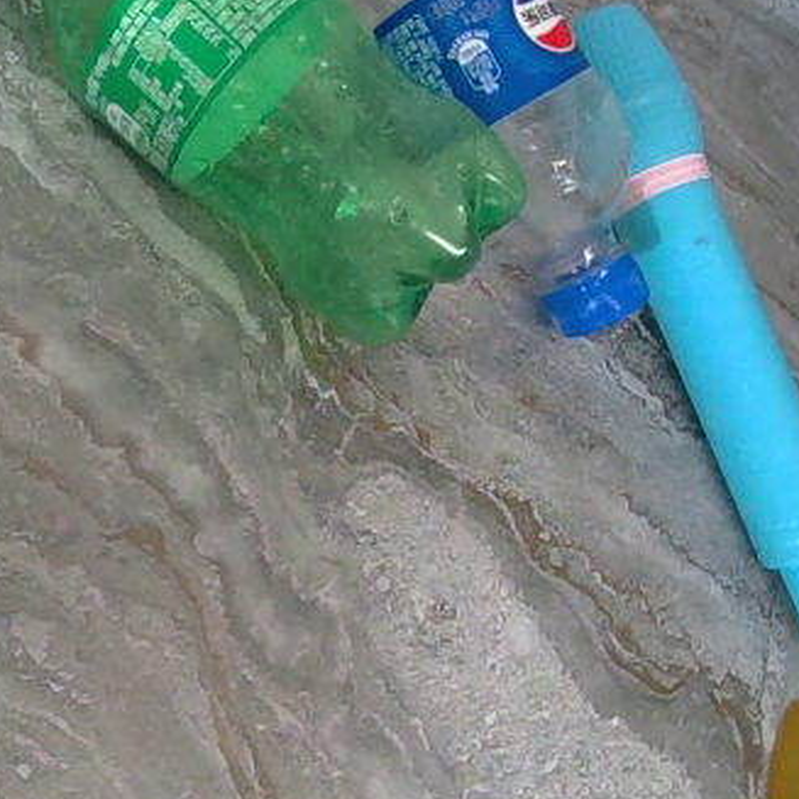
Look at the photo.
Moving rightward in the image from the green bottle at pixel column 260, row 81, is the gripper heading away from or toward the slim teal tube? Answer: toward
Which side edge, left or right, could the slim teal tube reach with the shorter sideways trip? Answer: right
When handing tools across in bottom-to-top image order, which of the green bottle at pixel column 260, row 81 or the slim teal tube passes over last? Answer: the green bottle
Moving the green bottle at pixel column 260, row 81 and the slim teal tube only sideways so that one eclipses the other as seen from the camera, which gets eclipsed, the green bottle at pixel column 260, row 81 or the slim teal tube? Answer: the slim teal tube
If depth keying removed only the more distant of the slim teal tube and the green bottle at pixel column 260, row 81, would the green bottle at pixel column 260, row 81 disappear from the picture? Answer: no
